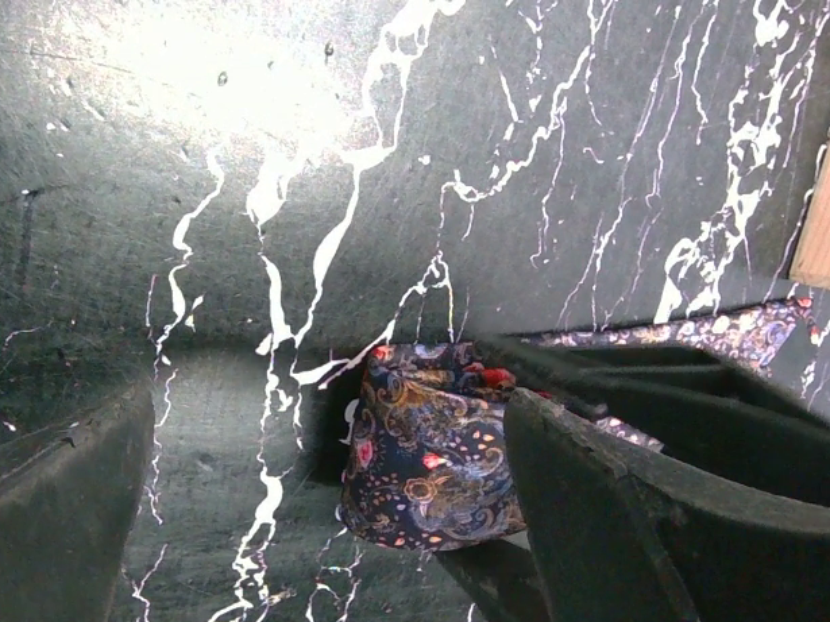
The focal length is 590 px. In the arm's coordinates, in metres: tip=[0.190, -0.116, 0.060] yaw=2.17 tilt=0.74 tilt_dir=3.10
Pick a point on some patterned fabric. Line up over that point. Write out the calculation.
Patterned fabric: at (428, 482)
Spot straight below the gripper: (258, 345)
Gap right in the picture ≈ 0.040 m
Gap up in the picture ≈ -0.041 m
Picture right, in the arm's axes = (cos(yaw), sin(yaw)) = (cos(2.17), sin(2.17)) = (-0.564, 0.826)
Picture up, in the arm's axes = (-sin(yaw), cos(yaw)) = (-0.826, -0.564)
Move = gap right · picture right + gap up · picture up = 0.040 · (-0.564, 0.826) + (-0.041) · (-0.826, -0.564) = (0.011, 0.056) m
New position = tip + move = (0.190, -0.116) + (0.011, 0.056) = (0.201, -0.060) m
Length of the move = √(0.011² + 0.056²) = 0.057 m
Lined up to begin with (within 0.02 m)? 0.057 ≥ 0.02, so no
